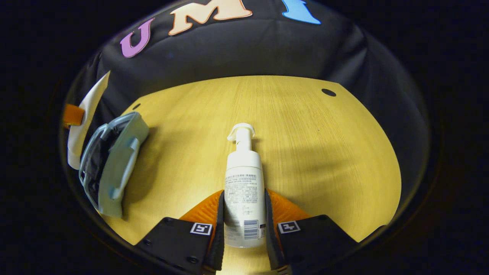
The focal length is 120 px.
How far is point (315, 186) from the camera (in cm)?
14.0
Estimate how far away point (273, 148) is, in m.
0.19
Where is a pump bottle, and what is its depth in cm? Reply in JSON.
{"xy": [244, 183], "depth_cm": 11.6}
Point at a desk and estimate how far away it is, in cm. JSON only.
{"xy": [324, 152], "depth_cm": 17.4}
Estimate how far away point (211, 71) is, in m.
0.47
